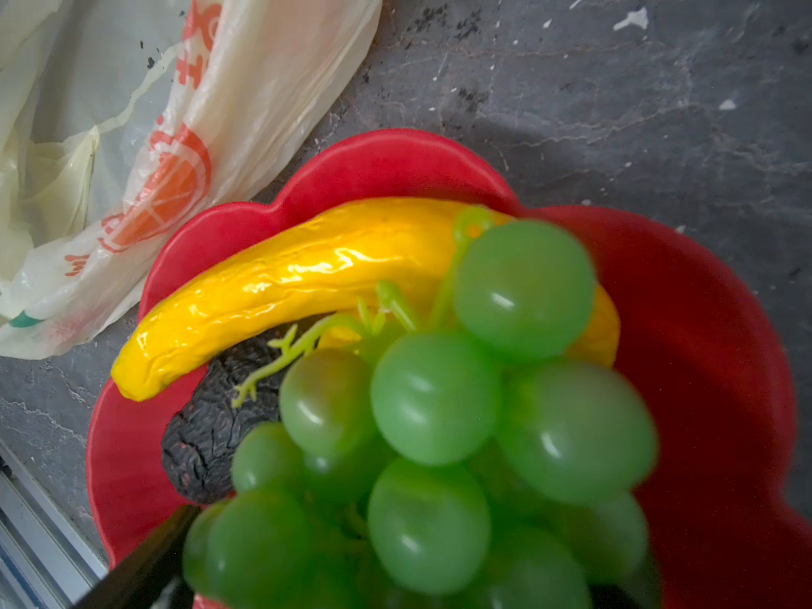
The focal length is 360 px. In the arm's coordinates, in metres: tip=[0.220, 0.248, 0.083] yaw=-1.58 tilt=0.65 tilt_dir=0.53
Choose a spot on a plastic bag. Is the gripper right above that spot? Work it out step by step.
Plastic bag: pixel (268, 76)
Spot straight below the gripper: (413, 450)
Error right in the image ~ -0.038 m
Error up in the image ~ 0.138 m
Image right, in the arm's axes = (cos(yaw), sin(yaw)) = (cos(-1.58), sin(-1.58)) = (-0.009, -1.000)
Image up, in the arm's axes = (-sin(yaw), cos(yaw)) = (1.000, -0.009)
Move = error right * image right + error up * image up = -0.038 * (-0.009, -1.000) + 0.138 * (1.000, -0.009) = (0.138, 0.037) m
Target = tip + move = (0.220, 0.248) + (0.138, 0.037) = (0.358, 0.285) m
Length of the move = sqrt(0.138**2 + 0.037**2) = 0.143 m
Lined up (within 0.02 m)? 0.143 >= 0.02, so no
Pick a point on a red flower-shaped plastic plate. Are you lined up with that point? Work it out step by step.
Red flower-shaped plastic plate: pixel (752, 573)
Spot straight below the gripper: (413, 450)
Error right in the image ~ 0.094 m
Error up in the image ~ -0.008 m
Image right, in the arm's axes = (cos(yaw), sin(yaw)) = (cos(-1.58), sin(-1.58)) = (-0.009, -1.000)
Image up, in the arm's axes = (-sin(yaw), cos(yaw)) = (1.000, -0.009)
Move = error right * image right + error up * image up = 0.094 * (-0.009, -1.000) + (-0.008) * (1.000, -0.009) = (-0.009, -0.094) m
Target = tip + move = (0.220, 0.248) + (-0.009, -0.094) = (0.211, 0.154) m
Length of the move = sqrt((-0.009)**2 + (-0.094)**2) = 0.094 m
Lined up (within 0.02 m)? 0.094 >= 0.02, so no
